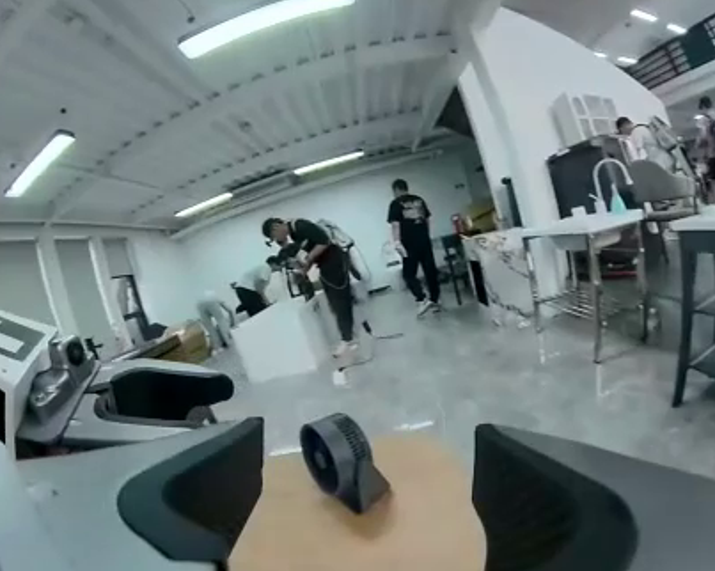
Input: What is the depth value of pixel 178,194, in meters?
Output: 4.094 meters.
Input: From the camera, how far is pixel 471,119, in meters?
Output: Looks like 2.694 meters.
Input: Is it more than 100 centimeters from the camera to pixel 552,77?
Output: yes
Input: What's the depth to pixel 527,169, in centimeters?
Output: Approximately 184.5 centimeters.
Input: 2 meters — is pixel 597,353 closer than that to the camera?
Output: yes
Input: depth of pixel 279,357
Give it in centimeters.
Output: Roughly 242.3 centimeters from the viewpoint.
